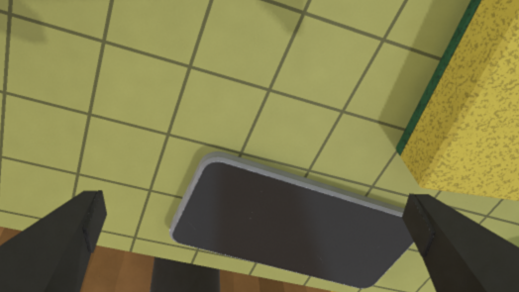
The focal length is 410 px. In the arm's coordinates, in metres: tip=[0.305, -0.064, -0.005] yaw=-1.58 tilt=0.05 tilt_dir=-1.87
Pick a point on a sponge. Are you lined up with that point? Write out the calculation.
Sponge: pixel (484, 97)
Going straight down, the gripper lands at: (241, 105)
Error right in the image ~ 0.100 m
Error up in the image ~ 0.022 m
Image right, in the arm's axes = (cos(yaw), sin(yaw)) = (cos(-1.58), sin(-1.58)) = (-0.009, -1.000)
Image up, in the arm's axes = (-sin(yaw), cos(yaw)) = (1.000, -0.009)
Move = error right * image right + error up * image up = 0.100 * (-0.009, -1.000) + 0.022 * (1.000, -0.009) = (0.021, -0.100) m
New position = tip + move = (0.305, -0.064) + (0.021, -0.100) = (0.326, -0.164) m
Distance to move = sqrt(0.021**2 + (-0.100)**2) = 0.102 m
Lined up (within 0.02 m)? 0.102 >= 0.02, so no
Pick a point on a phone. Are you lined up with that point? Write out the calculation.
Phone: pixel (288, 222)
Going straight down, the gripper lands at: (241, 105)
Error right in the image ~ 0.030 m
Error up in the image ~ -0.075 m
Image right, in the arm's axes = (cos(yaw), sin(yaw)) = (cos(-1.58), sin(-1.58)) = (-0.009, -1.000)
Image up, in the arm's axes = (-sin(yaw), cos(yaw)) = (1.000, -0.009)
Move = error right * image right + error up * image up = 0.030 * (-0.009, -1.000) + (-0.075) * (1.000, -0.009) = (-0.075, -0.029) m
New position = tip + move = (0.305, -0.064) + (-0.075, -0.029) = (0.230, -0.093) m
Distance to move = sqrt((-0.075)**2 + (-0.029)**2) = 0.080 m
Lined up (within 0.02 m)? 0.080 >= 0.02, so no
